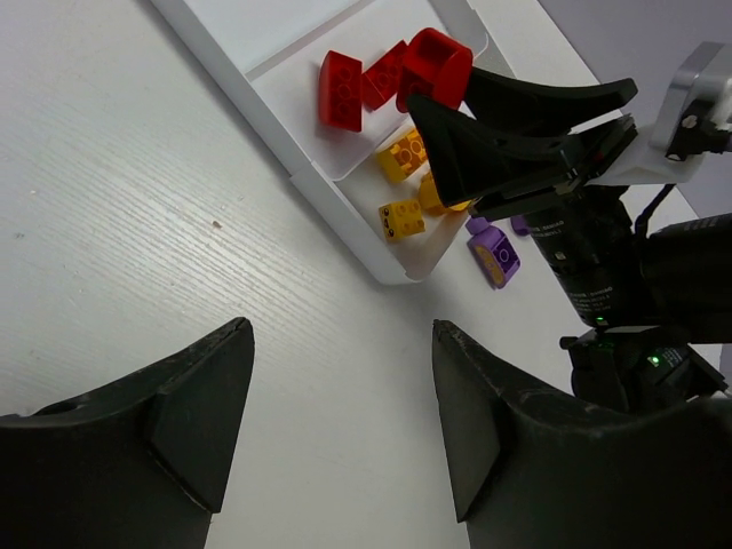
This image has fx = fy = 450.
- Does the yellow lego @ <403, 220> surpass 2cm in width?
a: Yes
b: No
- a
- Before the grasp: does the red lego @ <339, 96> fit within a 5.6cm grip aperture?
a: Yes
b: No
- a
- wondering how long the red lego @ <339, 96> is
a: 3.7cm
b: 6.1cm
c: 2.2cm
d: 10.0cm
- b
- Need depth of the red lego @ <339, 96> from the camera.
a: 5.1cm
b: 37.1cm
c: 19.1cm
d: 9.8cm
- b
